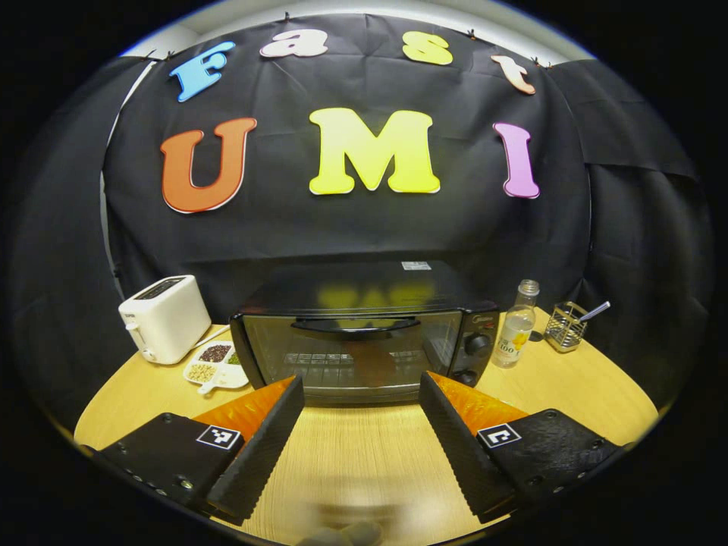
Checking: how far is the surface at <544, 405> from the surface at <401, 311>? approximately 32.3 centimetres
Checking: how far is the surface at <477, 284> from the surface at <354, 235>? approximately 38.9 centimetres
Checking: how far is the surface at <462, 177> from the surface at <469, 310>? approximately 49.9 centimetres
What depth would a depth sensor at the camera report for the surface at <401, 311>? approximately 24.7 centimetres
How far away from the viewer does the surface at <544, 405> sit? approximately 25.1 centimetres
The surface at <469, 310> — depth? approximately 24.5 centimetres
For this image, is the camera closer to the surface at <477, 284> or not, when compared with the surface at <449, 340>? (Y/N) N
